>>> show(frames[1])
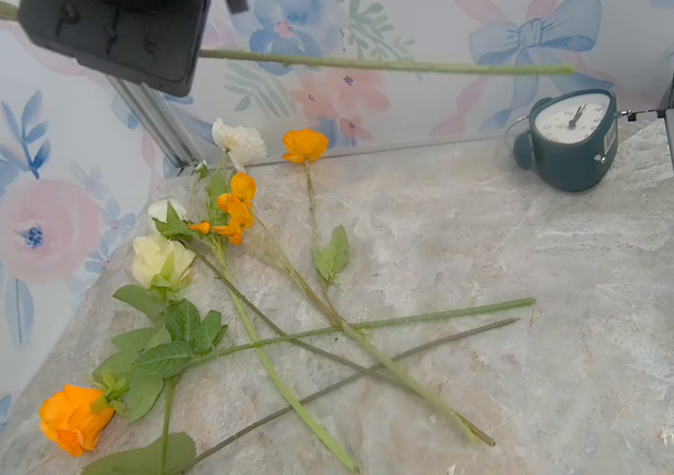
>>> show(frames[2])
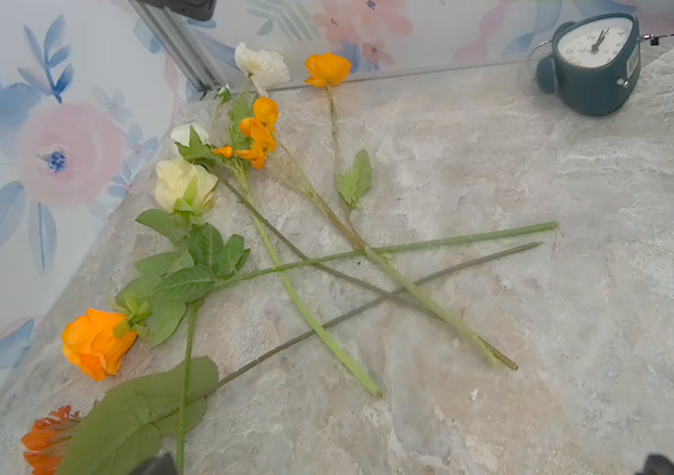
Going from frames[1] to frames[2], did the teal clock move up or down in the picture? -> up
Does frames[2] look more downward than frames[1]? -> yes
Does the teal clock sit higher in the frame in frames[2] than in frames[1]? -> yes
